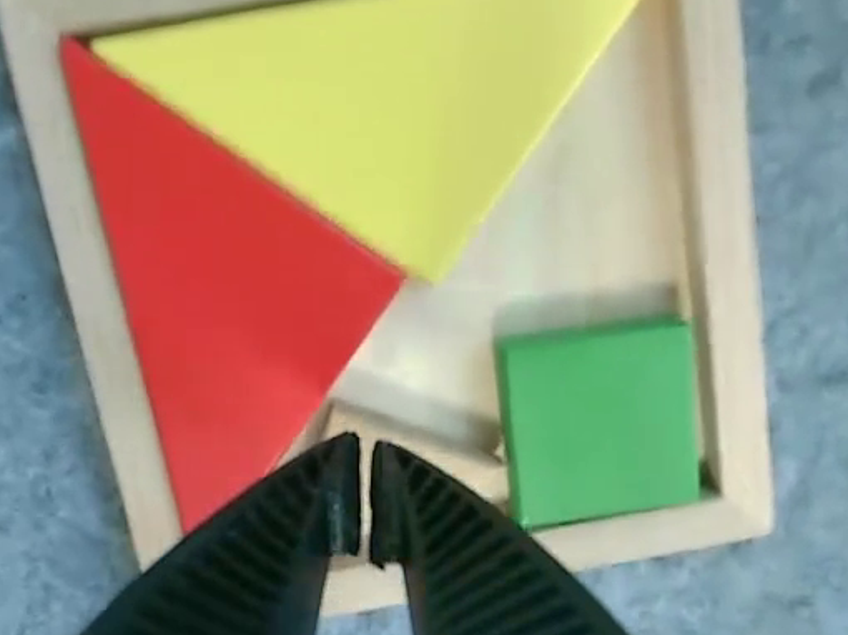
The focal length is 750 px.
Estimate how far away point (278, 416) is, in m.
0.135
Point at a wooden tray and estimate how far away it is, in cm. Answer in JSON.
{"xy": [724, 216], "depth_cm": 13.4}
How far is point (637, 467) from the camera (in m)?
0.140
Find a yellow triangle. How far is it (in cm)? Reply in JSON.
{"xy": [401, 93], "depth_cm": 12.5}
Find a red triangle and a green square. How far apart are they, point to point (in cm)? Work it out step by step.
Red triangle: pixel (226, 326), depth ≈ 13.1 cm
Green square: pixel (599, 418), depth ≈ 13.8 cm
Offset across the image ≈ 6.9 cm
Depth offset = 13.8 − 13.1 = 0.7 cm
Straight-line distance = √(offset across the image² + depth offset²) = √(6.9² + 0.7²) = 6.9 cm
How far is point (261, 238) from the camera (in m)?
0.129
